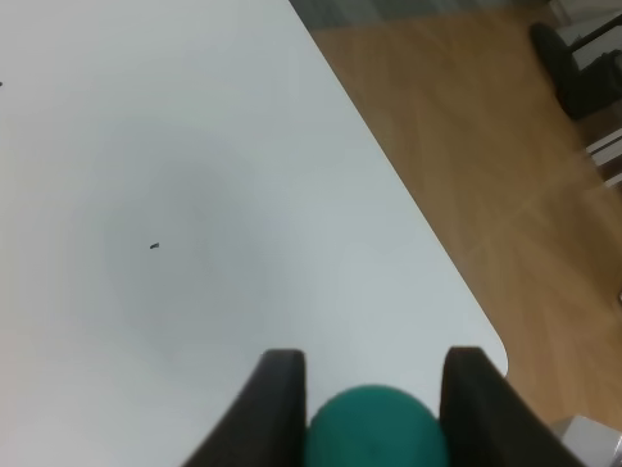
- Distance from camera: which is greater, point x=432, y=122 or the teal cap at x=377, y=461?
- point x=432, y=122
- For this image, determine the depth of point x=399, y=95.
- about 5.8 feet
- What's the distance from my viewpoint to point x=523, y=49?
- about 8.3 feet
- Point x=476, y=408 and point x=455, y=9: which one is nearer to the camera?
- point x=476, y=408
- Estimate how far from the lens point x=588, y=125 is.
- about 8.8 feet
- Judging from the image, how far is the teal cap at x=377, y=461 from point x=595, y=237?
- about 7.5 feet
